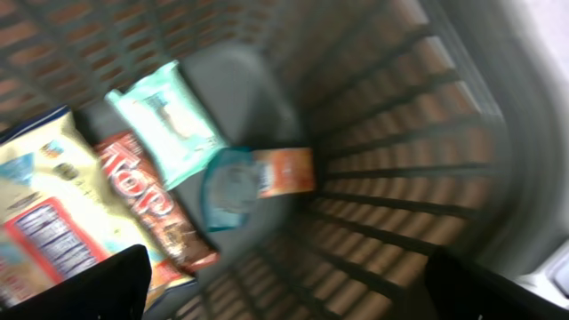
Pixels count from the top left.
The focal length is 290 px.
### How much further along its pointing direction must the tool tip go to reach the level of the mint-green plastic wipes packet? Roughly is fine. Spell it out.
Twenty-three centimetres.

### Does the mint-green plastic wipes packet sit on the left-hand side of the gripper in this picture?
Yes.

